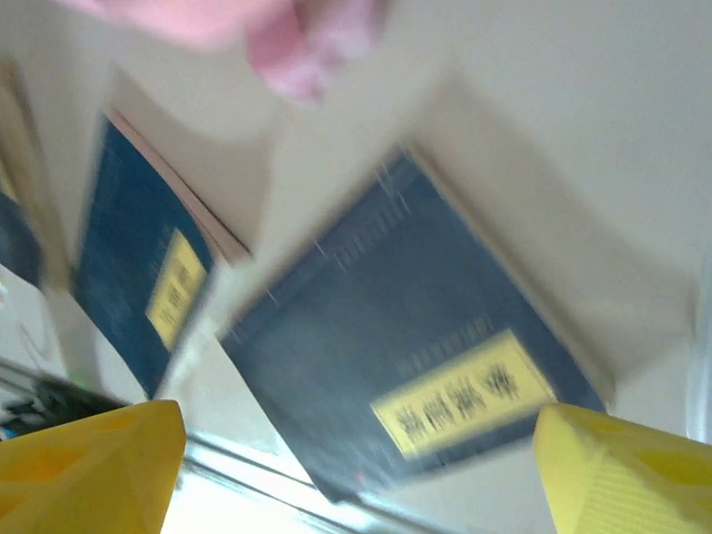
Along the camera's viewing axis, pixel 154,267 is 12 in out.
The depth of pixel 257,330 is 10 in.
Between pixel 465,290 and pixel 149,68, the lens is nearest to pixel 465,290.
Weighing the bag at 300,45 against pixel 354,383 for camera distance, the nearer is the bag at 300,45.
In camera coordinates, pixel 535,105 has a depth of 6 in.
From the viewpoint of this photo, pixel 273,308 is 10 in away.
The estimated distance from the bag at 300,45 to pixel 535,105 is 4 in.
